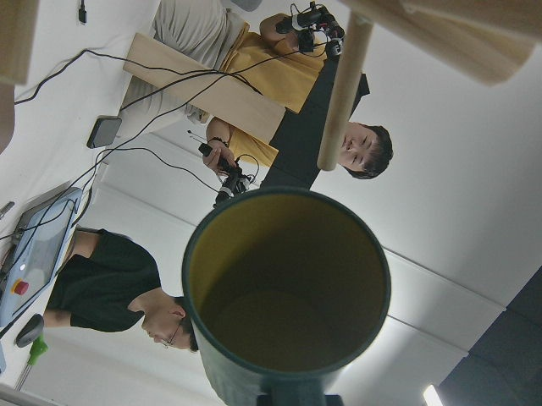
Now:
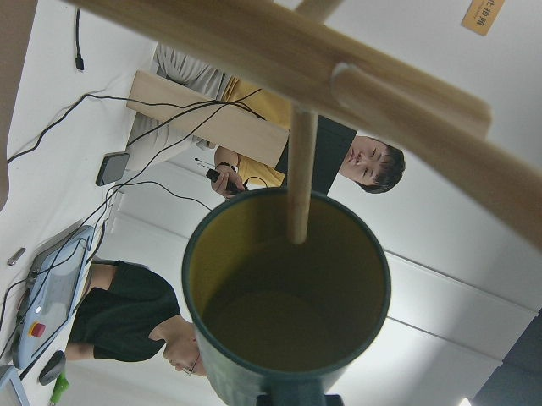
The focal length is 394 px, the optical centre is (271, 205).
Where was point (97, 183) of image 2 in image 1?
[88, 146]
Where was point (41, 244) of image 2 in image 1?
[29, 200]
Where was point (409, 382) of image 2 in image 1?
[378, 368]
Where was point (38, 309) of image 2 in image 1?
[22, 267]
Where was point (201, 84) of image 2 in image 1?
[199, 53]
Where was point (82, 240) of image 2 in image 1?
[70, 201]
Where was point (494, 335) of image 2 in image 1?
[462, 327]
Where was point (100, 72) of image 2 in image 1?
[101, 28]
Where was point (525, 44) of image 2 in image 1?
hidden
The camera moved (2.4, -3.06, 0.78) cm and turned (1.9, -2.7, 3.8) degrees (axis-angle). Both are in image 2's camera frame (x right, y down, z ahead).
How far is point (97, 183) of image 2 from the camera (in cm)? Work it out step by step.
In image 1: (88, 146)
Lens distortion: small
Corrected for the turn = (88, 146) rotated by (-1.9, 2.7, -3.8) degrees = (108, 172)
Parallax in x = 108 - 97 = 11 px
Pixels from centre = 108 - 271 = -163 px
Depth = (focal length * move right - pixels from centre * move ahead) / parallax = (394 * 2.4 - (-163) * 0.78) / 11 = (945.6 - (-127.14)) / 11 = 1072.74 / 11 = 97.5 cm
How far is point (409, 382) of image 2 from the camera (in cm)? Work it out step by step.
In image 1: (378, 368)
Lens distortion: small
Corrected for the turn = (378, 368) rotated by (-1.9, 2.7, -3.8) degrees = (411, 378)
Parallax in y = 378 - 382 = -4 px, too small to triangulate
Estimated depth: about 283.0 cm
